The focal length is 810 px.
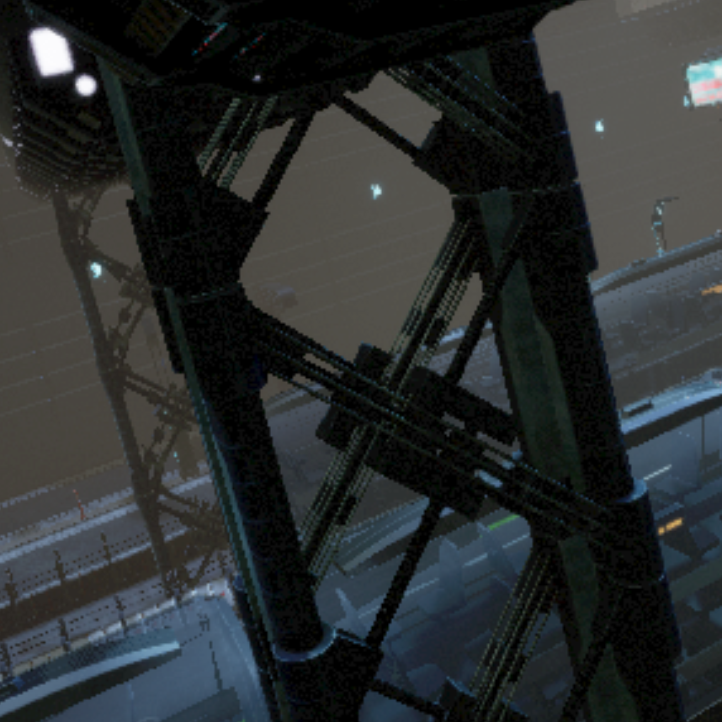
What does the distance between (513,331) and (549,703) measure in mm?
7144

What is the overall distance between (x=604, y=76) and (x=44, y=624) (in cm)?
3271

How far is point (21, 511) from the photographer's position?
28863 millimetres

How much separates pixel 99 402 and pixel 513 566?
75.1ft

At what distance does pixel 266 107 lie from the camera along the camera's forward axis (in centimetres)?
597

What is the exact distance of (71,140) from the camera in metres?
7.53

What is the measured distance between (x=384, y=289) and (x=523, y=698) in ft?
78.1

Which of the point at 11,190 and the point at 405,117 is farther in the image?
the point at 405,117

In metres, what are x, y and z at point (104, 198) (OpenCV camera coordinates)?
(-9.78, -6.31, 29.68)

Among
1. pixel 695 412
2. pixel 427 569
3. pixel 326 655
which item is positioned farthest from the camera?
pixel 427 569

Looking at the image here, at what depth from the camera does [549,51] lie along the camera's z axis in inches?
1429

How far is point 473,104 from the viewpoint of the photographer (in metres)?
5.37

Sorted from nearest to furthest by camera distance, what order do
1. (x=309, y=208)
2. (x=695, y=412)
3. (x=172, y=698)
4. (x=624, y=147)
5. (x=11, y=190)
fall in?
(x=695, y=412) < (x=172, y=698) < (x=11, y=190) < (x=309, y=208) < (x=624, y=147)

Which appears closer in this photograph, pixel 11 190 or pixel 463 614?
pixel 463 614

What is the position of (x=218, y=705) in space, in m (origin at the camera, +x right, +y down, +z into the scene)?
(-2.86, 6.56, 17.08)

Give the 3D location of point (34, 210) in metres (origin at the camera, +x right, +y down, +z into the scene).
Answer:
(-12.13, -5.66, 28.81)

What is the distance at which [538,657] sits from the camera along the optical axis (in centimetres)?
980

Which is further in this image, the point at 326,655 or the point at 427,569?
the point at 427,569

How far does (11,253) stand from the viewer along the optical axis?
94.4 ft

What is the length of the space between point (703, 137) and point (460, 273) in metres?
39.3

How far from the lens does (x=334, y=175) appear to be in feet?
109

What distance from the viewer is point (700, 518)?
12.5 metres

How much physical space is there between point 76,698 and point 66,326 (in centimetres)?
2340
